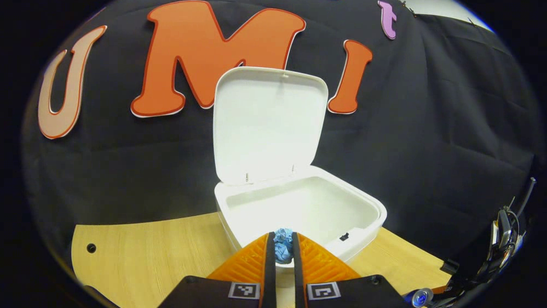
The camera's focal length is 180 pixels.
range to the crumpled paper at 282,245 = 11.9 cm
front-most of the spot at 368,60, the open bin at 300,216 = the open bin at 300,216
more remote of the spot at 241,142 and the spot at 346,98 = the spot at 346,98
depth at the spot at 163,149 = 37.9 cm
